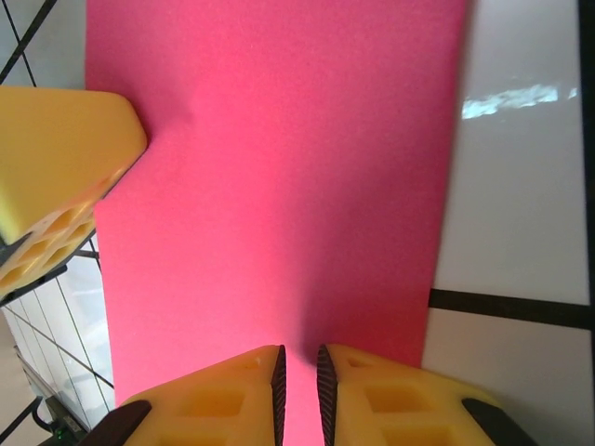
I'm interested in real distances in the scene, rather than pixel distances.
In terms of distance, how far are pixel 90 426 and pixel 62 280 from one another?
210mm

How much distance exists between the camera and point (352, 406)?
6.2 cm

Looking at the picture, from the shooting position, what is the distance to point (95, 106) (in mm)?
91

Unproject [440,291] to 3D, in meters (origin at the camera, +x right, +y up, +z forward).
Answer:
(0.026, -0.012, 0.067)

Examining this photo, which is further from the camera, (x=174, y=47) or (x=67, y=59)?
(x=67, y=59)

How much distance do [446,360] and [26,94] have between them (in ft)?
0.341

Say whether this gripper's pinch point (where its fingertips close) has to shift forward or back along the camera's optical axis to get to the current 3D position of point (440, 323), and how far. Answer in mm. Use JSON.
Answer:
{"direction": "back", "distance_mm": 24}

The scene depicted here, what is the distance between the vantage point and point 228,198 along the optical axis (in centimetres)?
9.4

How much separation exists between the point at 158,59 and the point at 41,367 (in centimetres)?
53.2

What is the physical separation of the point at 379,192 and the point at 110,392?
0.901 ft

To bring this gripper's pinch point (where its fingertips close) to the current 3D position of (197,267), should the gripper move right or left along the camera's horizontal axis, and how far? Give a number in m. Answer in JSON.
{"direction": "left", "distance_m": 0.033}

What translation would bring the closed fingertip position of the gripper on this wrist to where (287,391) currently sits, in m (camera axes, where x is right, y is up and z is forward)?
(-0.005, -0.014, 0.013)

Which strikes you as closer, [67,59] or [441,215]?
[441,215]

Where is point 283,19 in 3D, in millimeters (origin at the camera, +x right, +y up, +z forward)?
(-3, 39, 69)

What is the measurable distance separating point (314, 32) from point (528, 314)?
0.060m

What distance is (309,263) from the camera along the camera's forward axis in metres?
0.087

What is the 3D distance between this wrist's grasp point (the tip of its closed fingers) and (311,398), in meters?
0.015

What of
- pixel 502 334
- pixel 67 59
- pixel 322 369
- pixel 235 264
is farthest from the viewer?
pixel 67 59

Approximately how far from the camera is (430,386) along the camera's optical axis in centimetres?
6.7

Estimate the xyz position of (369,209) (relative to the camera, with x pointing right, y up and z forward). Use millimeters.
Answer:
(14, 3, 72)

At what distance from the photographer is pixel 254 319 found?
0.106 meters

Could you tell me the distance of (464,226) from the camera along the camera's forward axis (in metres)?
0.060

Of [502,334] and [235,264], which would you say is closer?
[502,334]

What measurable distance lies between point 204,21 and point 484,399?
93mm

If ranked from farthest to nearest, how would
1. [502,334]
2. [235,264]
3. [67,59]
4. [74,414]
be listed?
[74,414] → [67,59] → [235,264] → [502,334]

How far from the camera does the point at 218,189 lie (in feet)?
0.308

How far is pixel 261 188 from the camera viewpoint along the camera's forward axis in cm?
8.4
